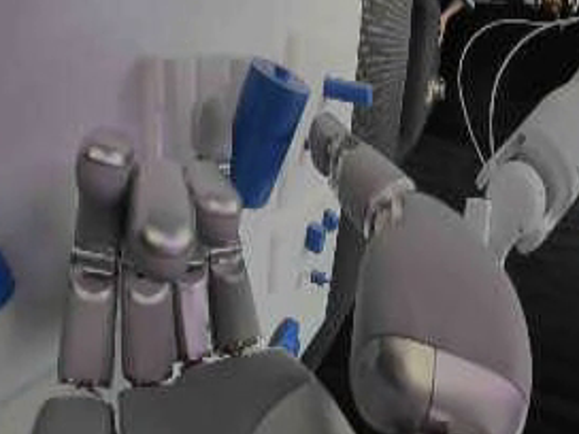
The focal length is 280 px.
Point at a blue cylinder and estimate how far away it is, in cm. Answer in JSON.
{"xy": [271, 101], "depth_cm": 13.0}
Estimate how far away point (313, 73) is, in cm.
23.2
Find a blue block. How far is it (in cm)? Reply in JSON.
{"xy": [339, 90], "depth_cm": 23.1}
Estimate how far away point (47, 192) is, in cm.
9.0
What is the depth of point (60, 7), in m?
0.079
